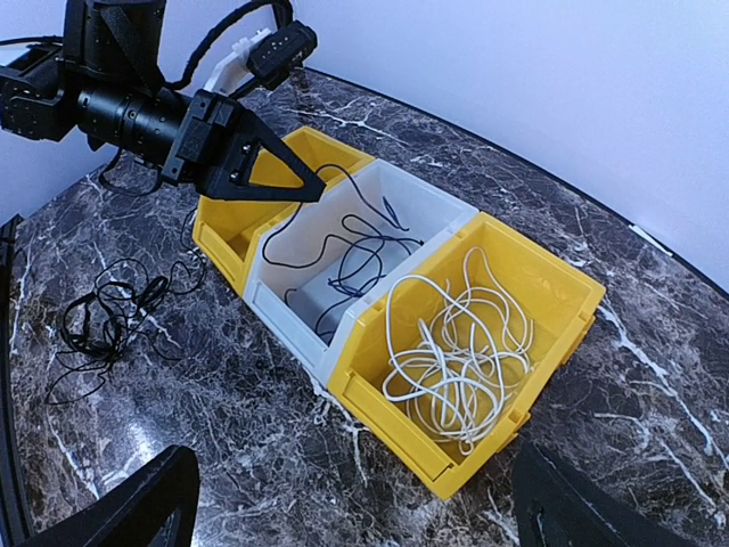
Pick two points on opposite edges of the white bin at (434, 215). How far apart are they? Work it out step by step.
Real size: about 18.4 cm
Edge pixels: (274, 333), (412, 175)
Size in the image = sqrt((412 - 274)^2 + (333 - 175)^2) = 210 px
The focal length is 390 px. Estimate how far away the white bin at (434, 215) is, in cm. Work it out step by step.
Distance = focal length * real size / size in the image = 390 * 18.4 / 210 = 34.2 cm
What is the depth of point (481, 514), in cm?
22.9
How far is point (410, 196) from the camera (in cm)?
35.4
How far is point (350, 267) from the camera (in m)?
0.386
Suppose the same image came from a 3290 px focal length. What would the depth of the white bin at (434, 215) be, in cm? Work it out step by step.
Distance = focal length * real size / size in the image = 3290 * 18.4 / 210 = 288.3 cm
